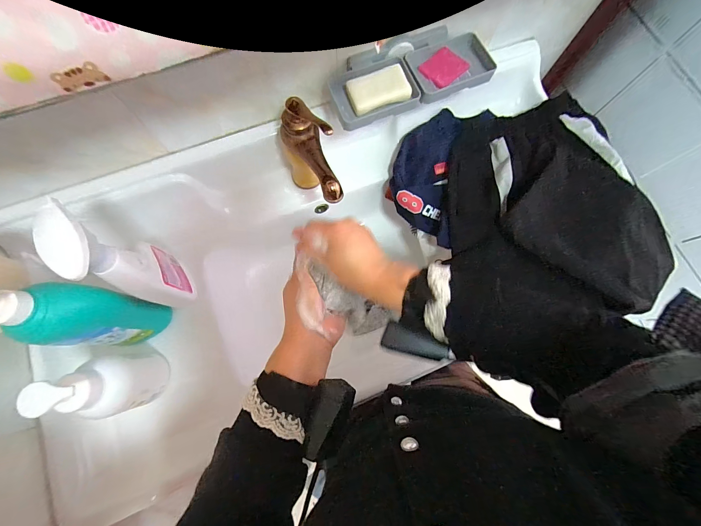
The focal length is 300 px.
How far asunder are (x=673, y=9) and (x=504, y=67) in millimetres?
262

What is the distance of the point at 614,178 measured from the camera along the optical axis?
0.54m

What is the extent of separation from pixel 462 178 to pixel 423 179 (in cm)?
7.4

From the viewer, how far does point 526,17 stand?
551 mm

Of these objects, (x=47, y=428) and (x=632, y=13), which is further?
(x=632, y=13)

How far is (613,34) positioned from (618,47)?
0.092 feet

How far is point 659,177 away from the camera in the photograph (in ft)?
2.21

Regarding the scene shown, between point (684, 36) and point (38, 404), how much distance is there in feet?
3.54

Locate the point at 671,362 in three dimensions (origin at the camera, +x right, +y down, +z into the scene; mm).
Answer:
(192, 60, 182)

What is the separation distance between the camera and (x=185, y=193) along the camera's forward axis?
539 millimetres

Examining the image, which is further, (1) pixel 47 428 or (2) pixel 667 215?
(2) pixel 667 215

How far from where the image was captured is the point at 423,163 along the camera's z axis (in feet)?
2.00

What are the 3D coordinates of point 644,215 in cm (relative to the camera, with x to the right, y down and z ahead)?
(52.7, -8.4, 54.3)

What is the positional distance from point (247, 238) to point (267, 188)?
105mm

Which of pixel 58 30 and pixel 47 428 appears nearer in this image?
pixel 58 30

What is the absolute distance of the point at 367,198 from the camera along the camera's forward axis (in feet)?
2.35

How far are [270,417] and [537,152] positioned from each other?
0.62 meters

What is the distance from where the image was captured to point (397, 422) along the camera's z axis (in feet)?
1.01

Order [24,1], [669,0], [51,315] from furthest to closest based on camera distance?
1. [669,0]
2. [51,315]
3. [24,1]

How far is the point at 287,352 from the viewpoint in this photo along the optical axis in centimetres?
31.3

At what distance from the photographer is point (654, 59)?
0.58m

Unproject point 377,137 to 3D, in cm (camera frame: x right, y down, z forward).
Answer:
(5.6, -26.3, 63.6)

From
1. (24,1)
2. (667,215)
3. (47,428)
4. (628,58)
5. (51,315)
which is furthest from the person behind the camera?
(667,215)
